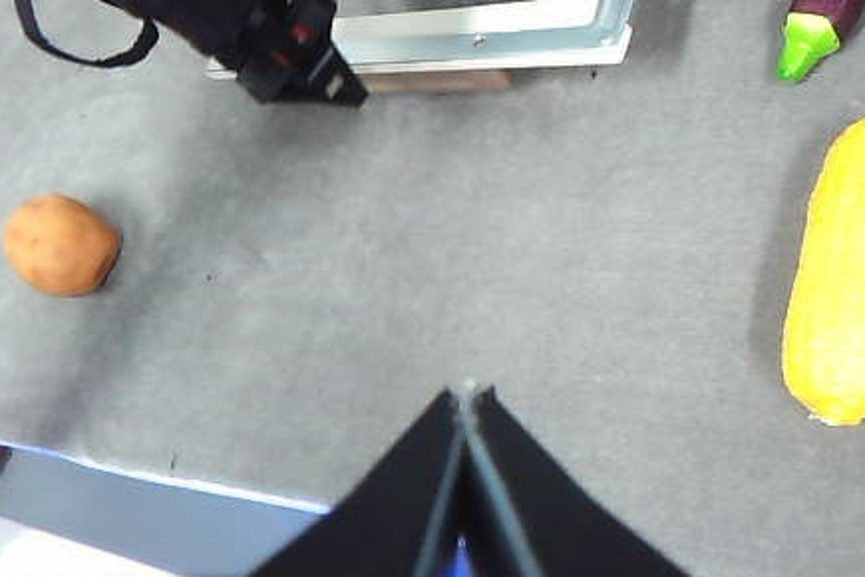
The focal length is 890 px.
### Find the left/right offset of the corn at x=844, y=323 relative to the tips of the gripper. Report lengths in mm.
Right 145 millimetres.

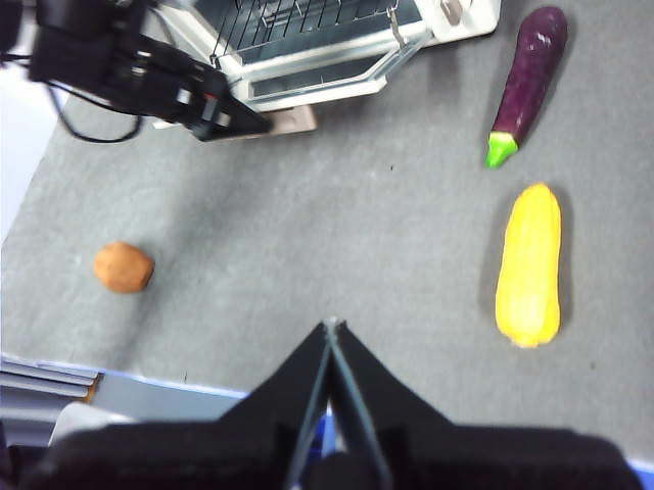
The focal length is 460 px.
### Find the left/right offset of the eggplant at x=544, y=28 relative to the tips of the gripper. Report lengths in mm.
Right 193 millimetres.

